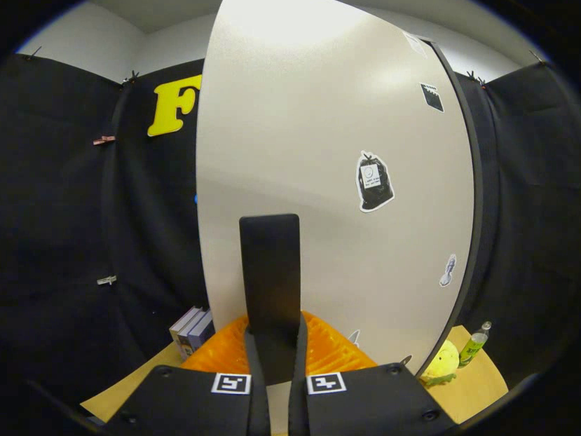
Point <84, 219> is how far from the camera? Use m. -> 0.648m
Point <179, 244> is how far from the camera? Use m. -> 0.812m
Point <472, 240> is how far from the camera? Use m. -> 0.250m
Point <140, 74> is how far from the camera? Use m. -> 0.774m
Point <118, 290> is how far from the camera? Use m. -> 0.777m
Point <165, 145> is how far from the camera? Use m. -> 0.788m
